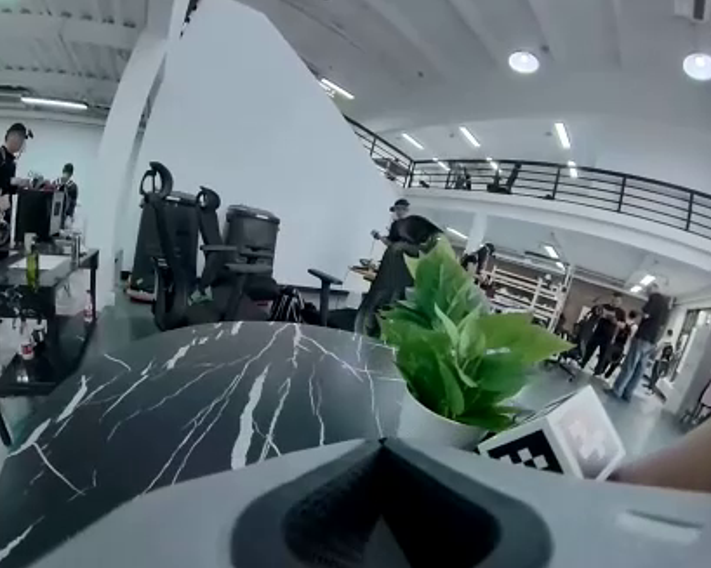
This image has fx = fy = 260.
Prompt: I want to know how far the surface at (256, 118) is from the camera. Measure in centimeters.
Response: I'd estimate 292.1 cm.

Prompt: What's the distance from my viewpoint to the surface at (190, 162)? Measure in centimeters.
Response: Around 255.9 cm.

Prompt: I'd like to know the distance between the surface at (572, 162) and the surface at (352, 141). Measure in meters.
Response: About 4.336 m, straight-line.

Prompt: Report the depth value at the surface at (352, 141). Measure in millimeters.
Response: Approximately 3962 mm.

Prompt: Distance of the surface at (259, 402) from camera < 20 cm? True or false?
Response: False.

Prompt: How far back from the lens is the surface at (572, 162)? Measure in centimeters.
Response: The surface at (572, 162) sits about 408.4 cm away.

